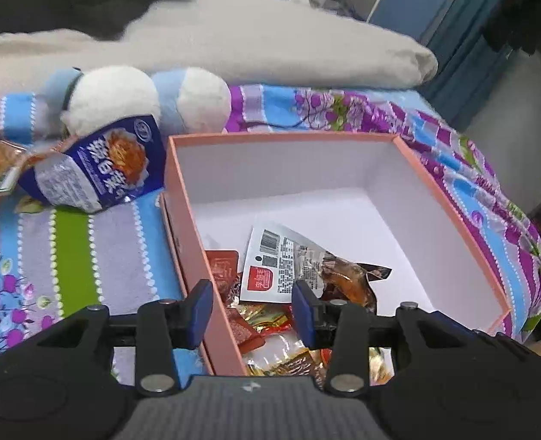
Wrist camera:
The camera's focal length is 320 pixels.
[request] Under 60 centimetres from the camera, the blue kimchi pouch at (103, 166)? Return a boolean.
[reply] True
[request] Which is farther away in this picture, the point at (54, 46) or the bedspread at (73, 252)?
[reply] The point at (54, 46) sits farther back.
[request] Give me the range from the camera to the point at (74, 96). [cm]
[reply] The depth is 34 centimetres.
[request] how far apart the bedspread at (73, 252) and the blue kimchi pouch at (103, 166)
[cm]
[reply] I get 11 centimetres.
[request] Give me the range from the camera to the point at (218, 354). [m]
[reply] Approximately 0.25 metres.
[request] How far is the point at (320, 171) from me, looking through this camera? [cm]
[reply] Depth: 46 centimetres.
